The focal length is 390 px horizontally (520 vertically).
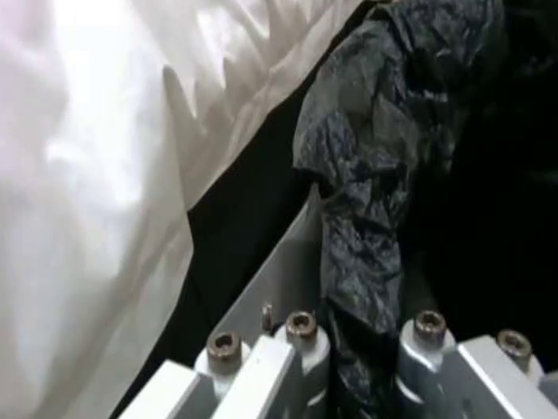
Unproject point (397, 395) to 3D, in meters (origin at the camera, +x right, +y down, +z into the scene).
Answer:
(0.032, 0.037, 0.100)

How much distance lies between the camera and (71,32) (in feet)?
0.694

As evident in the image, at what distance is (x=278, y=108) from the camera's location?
49.6 cm

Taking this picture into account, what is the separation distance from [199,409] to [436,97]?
11.3cm

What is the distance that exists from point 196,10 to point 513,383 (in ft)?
0.951

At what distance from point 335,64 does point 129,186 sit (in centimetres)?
14.4

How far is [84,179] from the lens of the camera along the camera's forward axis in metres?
0.209

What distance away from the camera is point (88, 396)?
238 millimetres

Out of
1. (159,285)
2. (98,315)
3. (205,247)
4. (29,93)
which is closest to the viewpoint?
(29,93)

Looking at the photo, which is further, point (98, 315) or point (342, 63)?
point (98, 315)

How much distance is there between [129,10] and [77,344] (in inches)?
5.88

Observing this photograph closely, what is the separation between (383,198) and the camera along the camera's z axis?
0.395 feet

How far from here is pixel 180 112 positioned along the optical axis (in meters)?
0.276

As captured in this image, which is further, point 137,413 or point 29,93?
point 29,93

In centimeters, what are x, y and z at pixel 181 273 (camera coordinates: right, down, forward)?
(-7.4, 3.7, 30.1)

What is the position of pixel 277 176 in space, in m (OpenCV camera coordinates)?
(-0.001, -0.032, 0.511)

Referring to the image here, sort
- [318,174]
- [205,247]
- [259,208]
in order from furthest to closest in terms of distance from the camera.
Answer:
[259,208]
[205,247]
[318,174]

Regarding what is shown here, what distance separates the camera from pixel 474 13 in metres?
0.140

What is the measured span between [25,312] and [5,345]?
1.3 centimetres

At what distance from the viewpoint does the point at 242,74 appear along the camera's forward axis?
0.365 m

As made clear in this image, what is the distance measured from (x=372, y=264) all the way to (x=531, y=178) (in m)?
0.117

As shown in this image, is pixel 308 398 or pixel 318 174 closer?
pixel 308 398

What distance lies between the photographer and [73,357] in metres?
0.216
